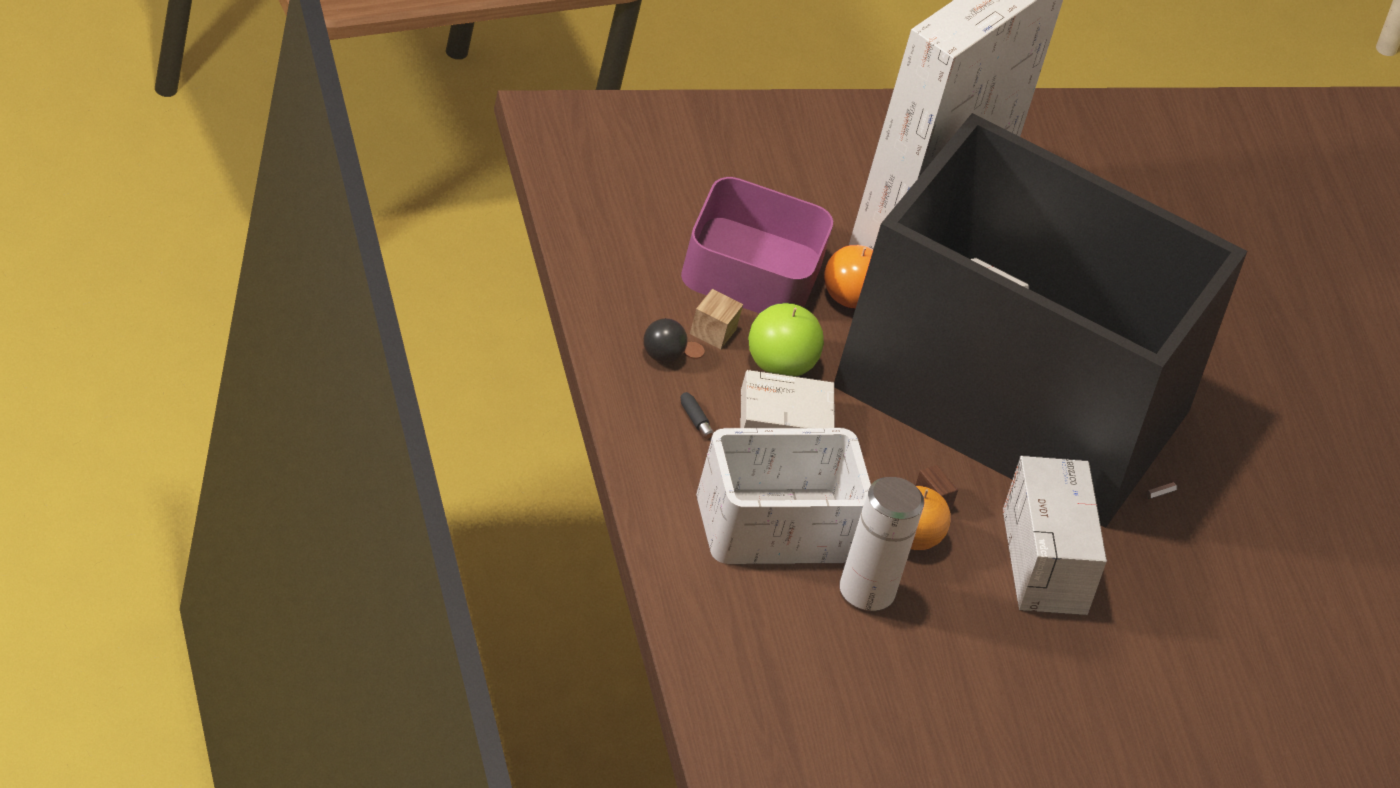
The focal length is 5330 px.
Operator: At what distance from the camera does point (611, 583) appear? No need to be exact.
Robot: 20 ft
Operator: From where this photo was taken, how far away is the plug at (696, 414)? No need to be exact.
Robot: 17 ft
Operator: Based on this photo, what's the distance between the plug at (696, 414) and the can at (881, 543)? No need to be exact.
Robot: 1 ft
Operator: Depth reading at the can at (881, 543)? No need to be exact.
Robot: 16 ft
